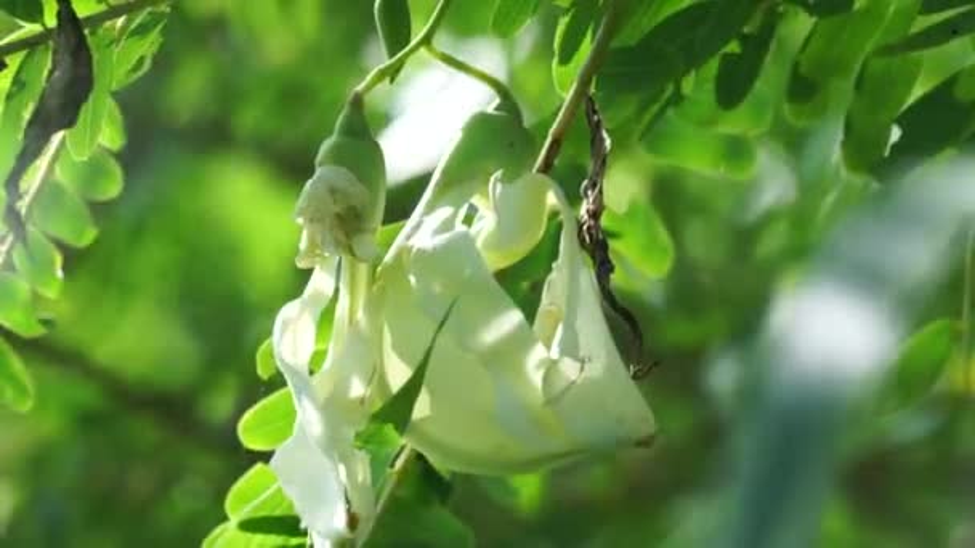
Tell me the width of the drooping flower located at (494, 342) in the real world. around 2 in
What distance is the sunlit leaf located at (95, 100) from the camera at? around 24 in
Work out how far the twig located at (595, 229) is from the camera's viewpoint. around 23 in
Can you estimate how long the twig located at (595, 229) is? around 2 in
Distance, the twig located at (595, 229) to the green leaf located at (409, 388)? around 3 in
